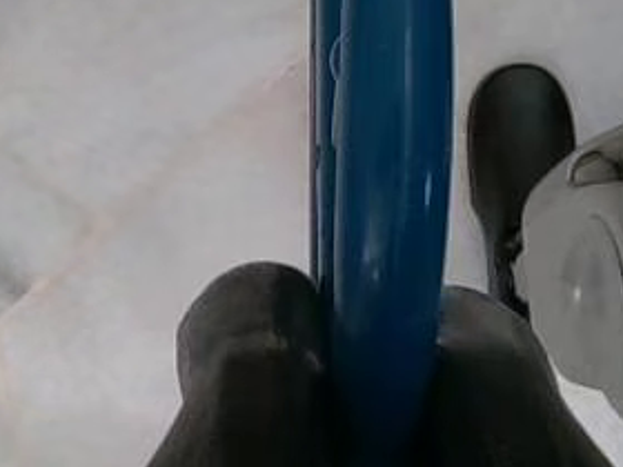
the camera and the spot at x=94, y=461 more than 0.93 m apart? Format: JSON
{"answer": false}
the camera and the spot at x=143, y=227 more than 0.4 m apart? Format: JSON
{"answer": true}
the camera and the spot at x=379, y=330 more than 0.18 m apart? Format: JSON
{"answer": false}
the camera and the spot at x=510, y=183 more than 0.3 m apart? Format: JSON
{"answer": true}
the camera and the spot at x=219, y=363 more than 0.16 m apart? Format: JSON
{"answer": false}
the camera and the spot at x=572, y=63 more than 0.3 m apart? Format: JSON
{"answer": true}
